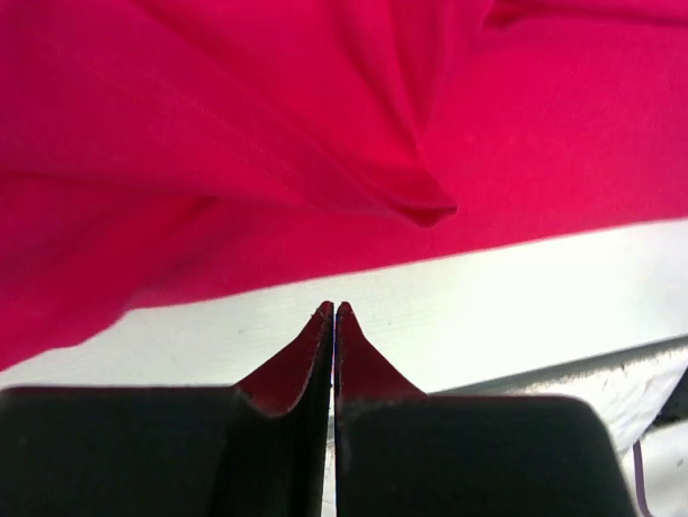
**Question:** Is the red t-shirt at column 269, row 132 at less than 70 millimeters from the camera? (Y/N)
**Answer:** N

**Question:** how far away is point column 474, row 265 from the camera in this shot
**Answer:** roughly 241 millimeters

**Question:** How much is the distance from point column 450, row 238 to the red t-shirt at column 269, row 132?
**Answer:** roughly 107 millimeters

**Question:** Depth of point column 211, row 243 from the viewer?
**Answer:** roughly 178 millimeters

**Question:** Quick one: depth of point column 682, row 165?
**Answer:** roughly 256 millimeters

